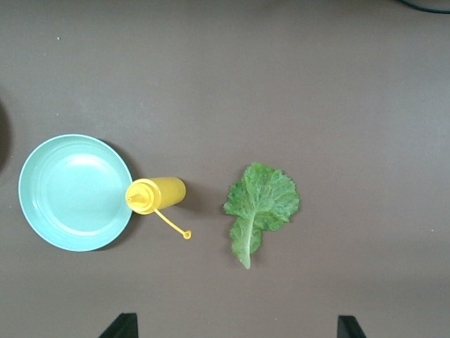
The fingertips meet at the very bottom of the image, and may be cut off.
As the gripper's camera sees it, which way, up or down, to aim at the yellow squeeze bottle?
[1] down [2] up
2
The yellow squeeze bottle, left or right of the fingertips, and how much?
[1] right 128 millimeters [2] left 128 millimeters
2
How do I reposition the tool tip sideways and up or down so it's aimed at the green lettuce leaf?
Right 12 millimeters, then up 7 millimeters.
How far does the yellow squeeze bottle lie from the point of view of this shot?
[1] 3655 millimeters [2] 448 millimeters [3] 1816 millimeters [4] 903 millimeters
2
